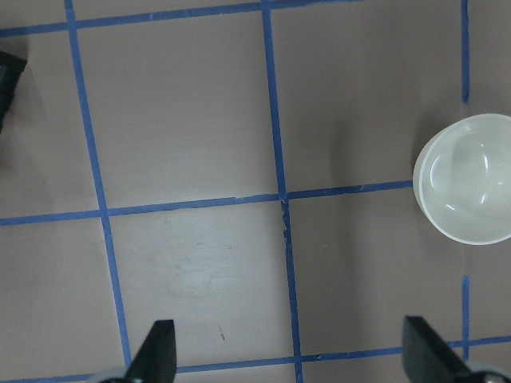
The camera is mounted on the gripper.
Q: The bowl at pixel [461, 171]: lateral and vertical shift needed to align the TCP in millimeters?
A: right 253; up 49
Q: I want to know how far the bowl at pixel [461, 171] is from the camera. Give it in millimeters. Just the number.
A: 485
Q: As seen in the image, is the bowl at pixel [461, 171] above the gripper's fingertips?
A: yes
